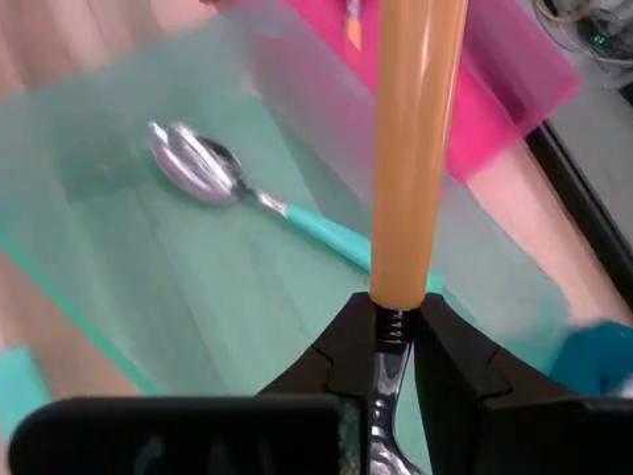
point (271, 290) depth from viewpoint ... 25.2 centimeters
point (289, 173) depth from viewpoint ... 28.6 centimeters
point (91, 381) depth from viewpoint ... 20.7 centimeters
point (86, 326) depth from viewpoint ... 21.5 centimeters
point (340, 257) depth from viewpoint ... 27.5 centimeters
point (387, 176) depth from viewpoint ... 8.6 centimeters
